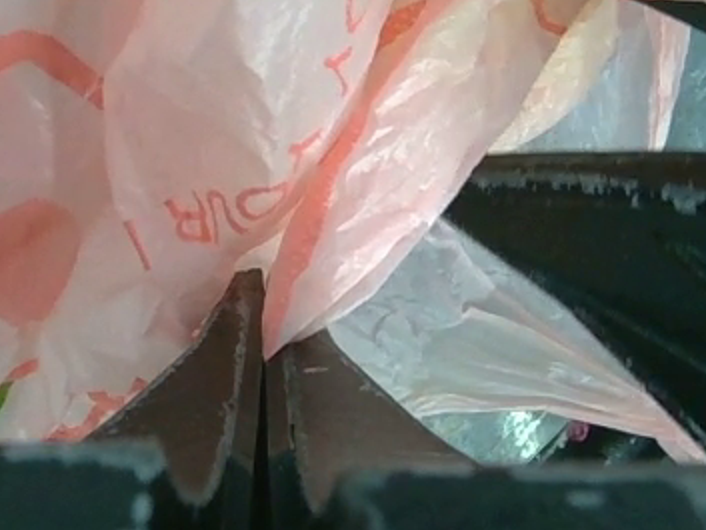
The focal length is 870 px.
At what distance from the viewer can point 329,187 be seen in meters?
0.109

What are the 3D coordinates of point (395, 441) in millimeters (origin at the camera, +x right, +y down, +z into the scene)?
(4, 16, 82)

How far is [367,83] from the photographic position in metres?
0.110

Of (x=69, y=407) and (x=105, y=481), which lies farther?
(x=69, y=407)

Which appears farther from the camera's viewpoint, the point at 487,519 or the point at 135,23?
the point at 135,23

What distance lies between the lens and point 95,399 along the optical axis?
13.6 centimetres

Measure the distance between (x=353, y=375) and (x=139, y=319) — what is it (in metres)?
0.040

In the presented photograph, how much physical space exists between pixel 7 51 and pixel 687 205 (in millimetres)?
97

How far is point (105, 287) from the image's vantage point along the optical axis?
12.7 cm

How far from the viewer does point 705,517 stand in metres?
0.034

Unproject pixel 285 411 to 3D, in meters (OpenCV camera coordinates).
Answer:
(-0.007, 0.015, 0.090)

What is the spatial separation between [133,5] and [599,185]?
0.070 m

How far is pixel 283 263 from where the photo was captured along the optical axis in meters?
0.111

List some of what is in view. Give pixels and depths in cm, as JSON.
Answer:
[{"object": "plastic bag", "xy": [317, 3], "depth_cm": 10.3}]

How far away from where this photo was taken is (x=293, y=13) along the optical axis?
0.102 meters

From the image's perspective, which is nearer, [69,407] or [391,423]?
[391,423]

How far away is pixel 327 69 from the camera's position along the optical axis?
10.6 cm

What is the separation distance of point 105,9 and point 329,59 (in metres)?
0.032
